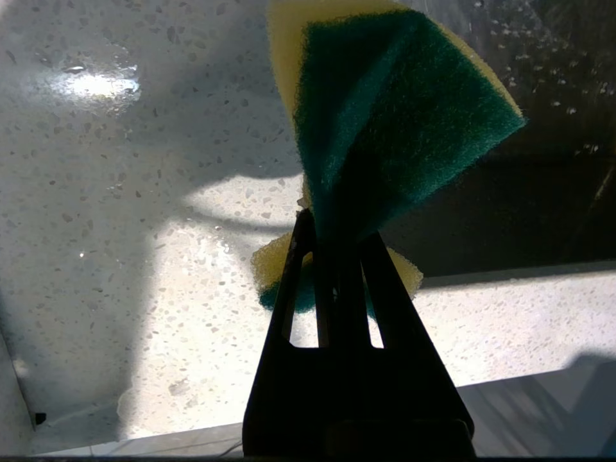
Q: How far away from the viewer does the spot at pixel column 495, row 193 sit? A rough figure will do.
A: It's roughly 411 mm from the lens.
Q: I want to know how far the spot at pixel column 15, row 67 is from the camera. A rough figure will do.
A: Around 157 mm.
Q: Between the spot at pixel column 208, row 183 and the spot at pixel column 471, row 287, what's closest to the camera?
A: The spot at pixel column 208, row 183 is in front.
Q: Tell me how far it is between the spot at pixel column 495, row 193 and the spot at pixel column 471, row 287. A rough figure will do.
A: 172 mm
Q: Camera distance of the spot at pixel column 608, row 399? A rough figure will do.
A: Looks like 583 mm.
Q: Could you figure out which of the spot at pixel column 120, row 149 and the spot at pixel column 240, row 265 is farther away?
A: The spot at pixel column 240, row 265, it's more distant.
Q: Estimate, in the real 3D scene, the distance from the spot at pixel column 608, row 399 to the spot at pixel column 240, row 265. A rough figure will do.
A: Close to 616 mm.
